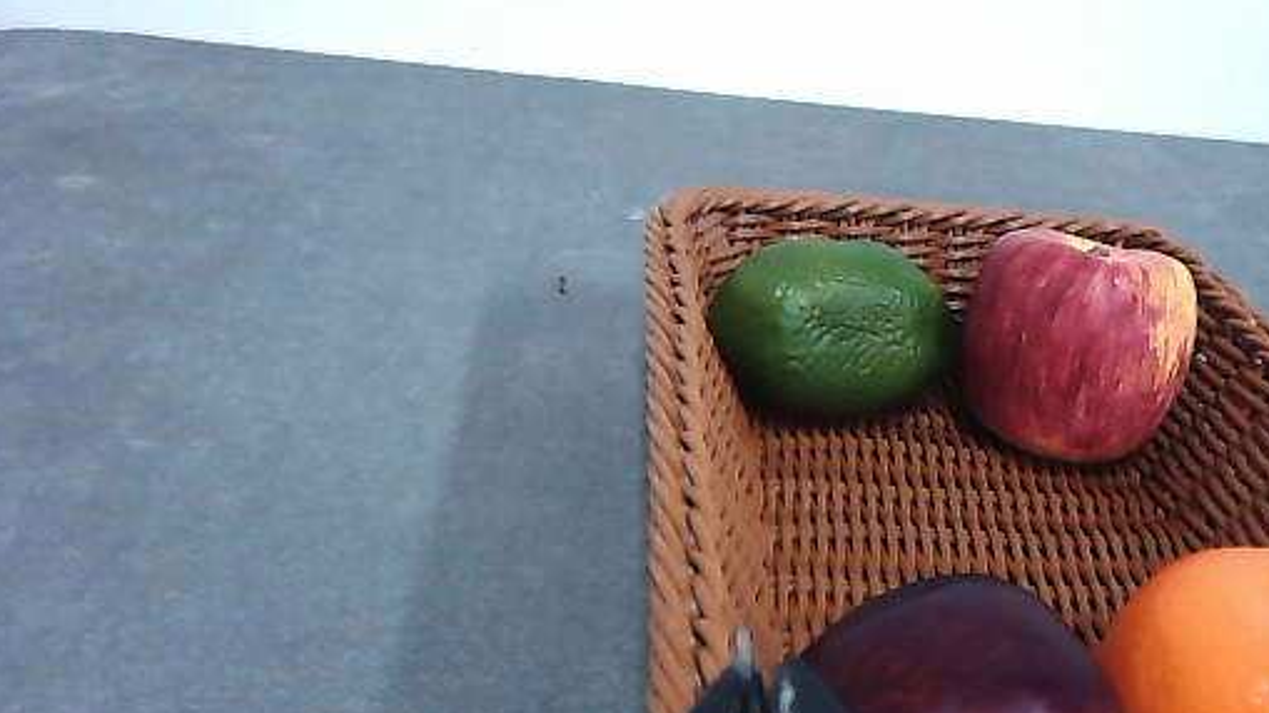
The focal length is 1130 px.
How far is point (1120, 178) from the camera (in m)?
0.68
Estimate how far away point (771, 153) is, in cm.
64.1
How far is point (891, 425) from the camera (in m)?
0.38
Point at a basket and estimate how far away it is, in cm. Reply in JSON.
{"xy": [784, 524], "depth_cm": 32.8}
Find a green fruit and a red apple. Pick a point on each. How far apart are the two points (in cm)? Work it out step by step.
Green fruit: pixel (828, 327), depth ≈ 34.8 cm
Red apple: pixel (1078, 325), depth ≈ 33.5 cm
Offset in the image plane ≈ 7.3 cm
Depth offset = 34.8 − 33.5 = 1.3 cm
Straight-line distance = √(offset in the image plane² + depth offset²) = √(7.3² + 1.3²) = 7.4 cm
